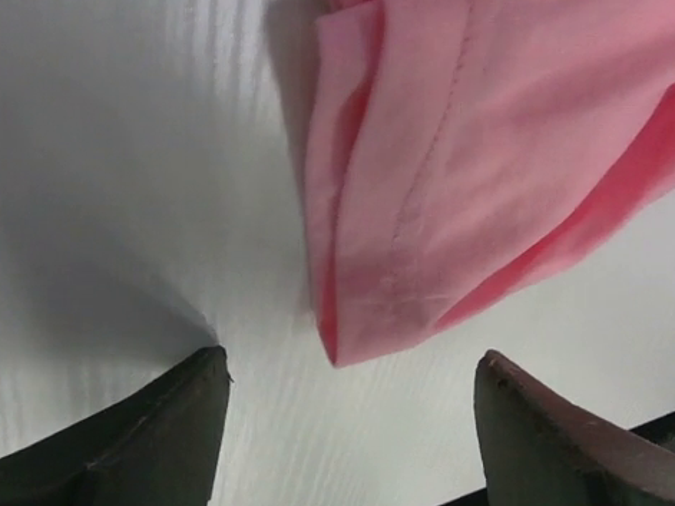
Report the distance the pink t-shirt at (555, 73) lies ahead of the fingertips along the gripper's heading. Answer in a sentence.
In the gripper's forward direction, the gap from the tips to the pink t-shirt at (555, 73) measures 0.041 meters.
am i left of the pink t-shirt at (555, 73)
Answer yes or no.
Yes
